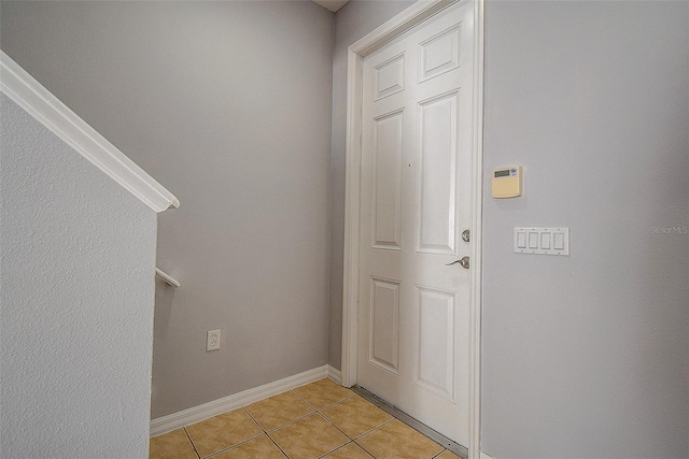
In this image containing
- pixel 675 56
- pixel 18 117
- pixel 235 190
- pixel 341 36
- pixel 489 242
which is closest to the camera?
pixel 18 117

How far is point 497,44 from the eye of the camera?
141 centimetres

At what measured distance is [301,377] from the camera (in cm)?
219

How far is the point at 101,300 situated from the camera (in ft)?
2.33

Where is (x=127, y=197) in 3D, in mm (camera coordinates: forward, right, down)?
(740, -491, -73)

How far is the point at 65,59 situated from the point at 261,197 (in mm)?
1063

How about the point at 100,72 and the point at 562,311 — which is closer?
the point at 562,311

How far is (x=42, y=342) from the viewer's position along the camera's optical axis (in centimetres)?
66

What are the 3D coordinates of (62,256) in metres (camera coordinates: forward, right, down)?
(0.67, -0.58, 0.06)

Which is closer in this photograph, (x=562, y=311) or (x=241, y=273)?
(x=562, y=311)

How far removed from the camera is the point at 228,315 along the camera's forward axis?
1.89m

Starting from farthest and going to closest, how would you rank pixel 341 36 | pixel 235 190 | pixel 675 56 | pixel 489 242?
pixel 341 36 → pixel 235 190 → pixel 489 242 → pixel 675 56

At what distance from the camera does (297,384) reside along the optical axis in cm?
216

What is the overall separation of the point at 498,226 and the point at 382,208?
0.76 meters

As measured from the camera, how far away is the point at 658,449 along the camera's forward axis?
3.39 feet

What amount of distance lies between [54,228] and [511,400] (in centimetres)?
163

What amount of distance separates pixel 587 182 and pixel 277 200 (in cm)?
157

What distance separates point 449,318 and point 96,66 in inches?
81.4

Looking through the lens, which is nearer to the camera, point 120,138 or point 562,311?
point 562,311

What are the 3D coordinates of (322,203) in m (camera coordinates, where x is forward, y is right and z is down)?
(2.28, -0.15, -0.18)

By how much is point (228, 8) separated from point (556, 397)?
248 centimetres

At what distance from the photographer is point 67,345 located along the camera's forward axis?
68 centimetres

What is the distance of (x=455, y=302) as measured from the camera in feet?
5.39
